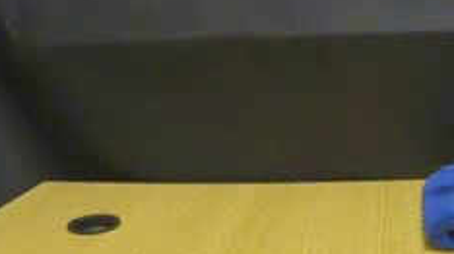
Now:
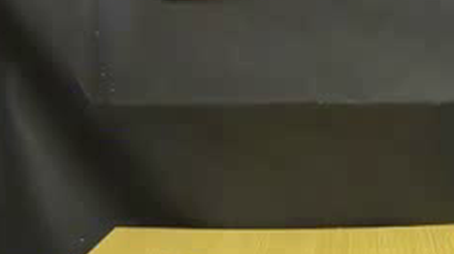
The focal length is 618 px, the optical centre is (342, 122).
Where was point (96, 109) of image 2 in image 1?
[25, 54]
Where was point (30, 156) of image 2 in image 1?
out of view
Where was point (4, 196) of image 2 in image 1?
out of view
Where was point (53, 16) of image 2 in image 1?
out of view
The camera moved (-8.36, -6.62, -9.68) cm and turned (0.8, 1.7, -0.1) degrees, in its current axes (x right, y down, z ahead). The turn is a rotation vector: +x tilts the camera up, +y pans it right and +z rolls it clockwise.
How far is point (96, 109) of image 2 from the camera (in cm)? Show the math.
Same point in image 1: (25, 54)
Lens distortion: too large to triangulate
Depth ≈ 77.4 cm
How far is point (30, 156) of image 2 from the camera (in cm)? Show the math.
Same point in image 1: out of view, so can't triangulate
Depth ≈ 78.6 cm
